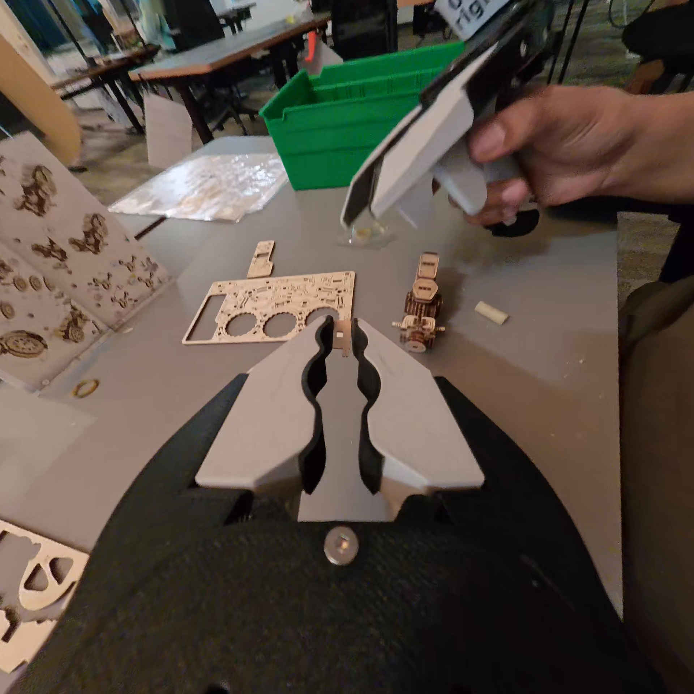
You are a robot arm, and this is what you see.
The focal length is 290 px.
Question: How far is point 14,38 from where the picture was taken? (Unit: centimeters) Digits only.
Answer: 402.6

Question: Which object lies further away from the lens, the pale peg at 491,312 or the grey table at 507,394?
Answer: pale peg

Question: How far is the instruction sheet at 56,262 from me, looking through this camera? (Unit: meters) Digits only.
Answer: 0.277

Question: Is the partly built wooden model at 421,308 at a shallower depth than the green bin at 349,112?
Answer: yes

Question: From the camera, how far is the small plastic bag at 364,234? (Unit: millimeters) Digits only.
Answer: 349

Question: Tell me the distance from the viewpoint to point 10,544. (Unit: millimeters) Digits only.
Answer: 196

